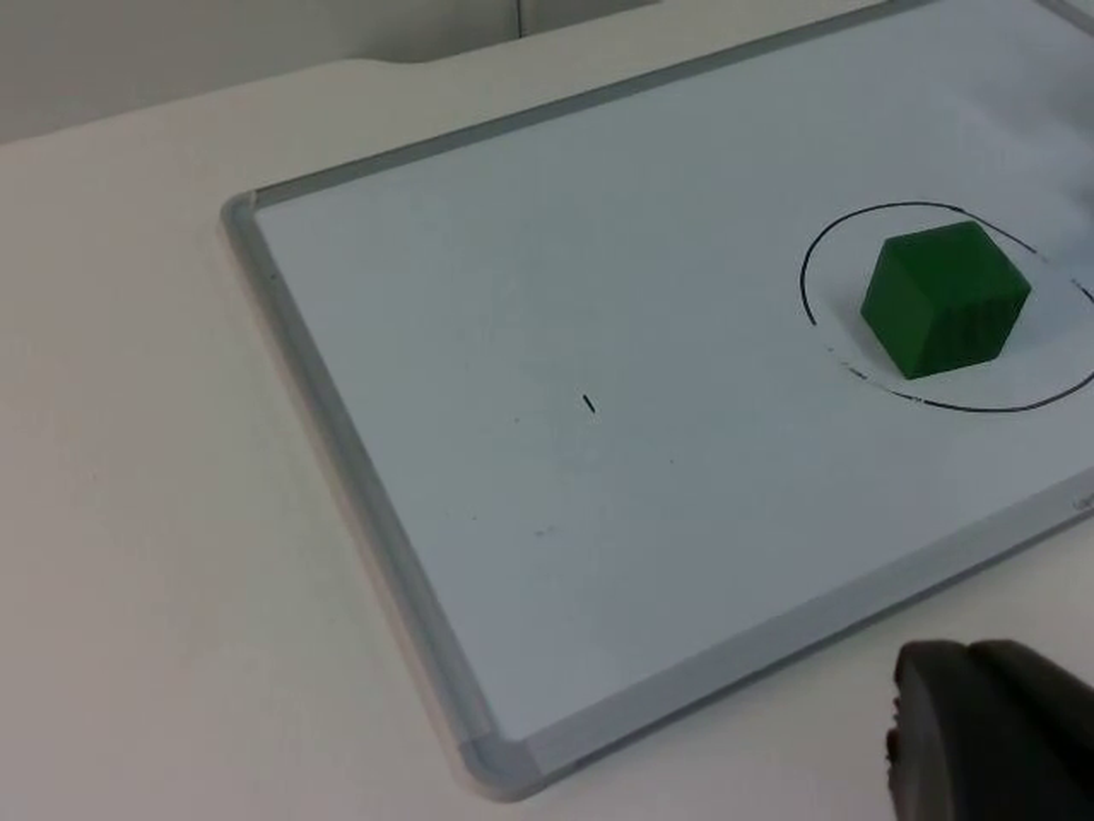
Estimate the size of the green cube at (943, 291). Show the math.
Actual size ≈ 6.9 cm
Edge pixels: (929, 229), (961, 367)
Size in the image = √((961 - 929)² + (367 - 229)²) = 142 px
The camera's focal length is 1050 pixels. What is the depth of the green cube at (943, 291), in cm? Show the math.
Depth = focal length × actual size / size in the image = 1050 × 6.9 / 142 = 51.0 cm
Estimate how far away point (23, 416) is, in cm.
51.5
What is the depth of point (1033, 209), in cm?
59.3
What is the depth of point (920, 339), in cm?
49.2
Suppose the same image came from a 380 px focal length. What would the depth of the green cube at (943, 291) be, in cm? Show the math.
Depth = focal length × actual size / size in the image = 380 × 6.9 / 142 = 18.5 cm
